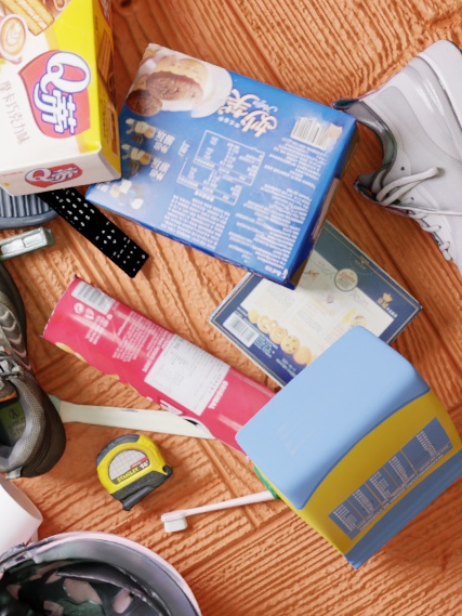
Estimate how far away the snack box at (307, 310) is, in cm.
94.4
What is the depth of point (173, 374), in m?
0.904
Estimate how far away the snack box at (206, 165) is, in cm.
89.9
